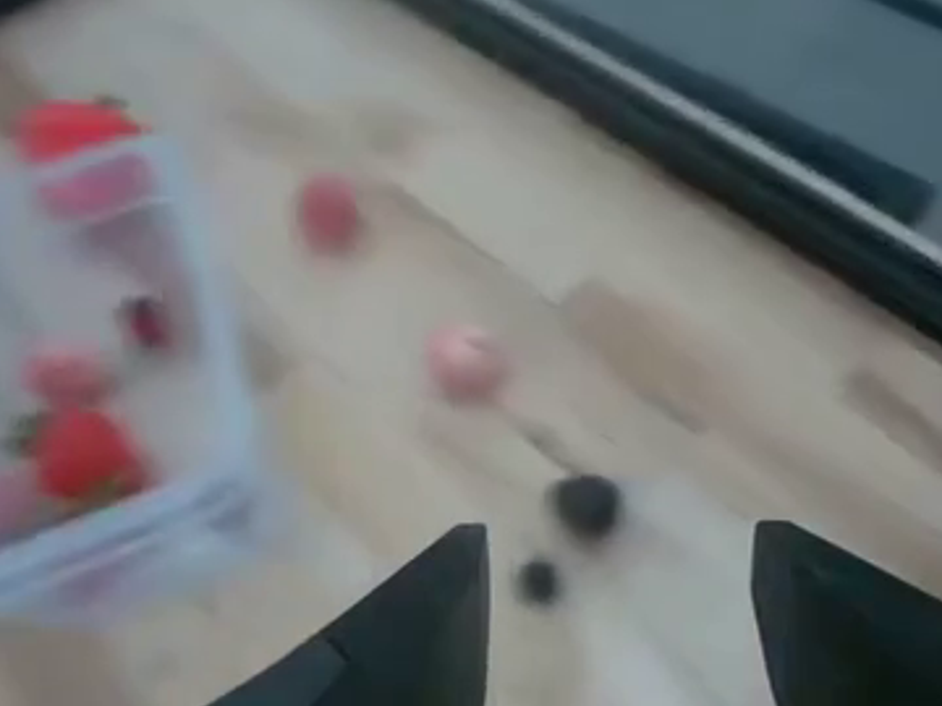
To be level with the dark round fruit at (582,495), the gripper must still advance 187mm.
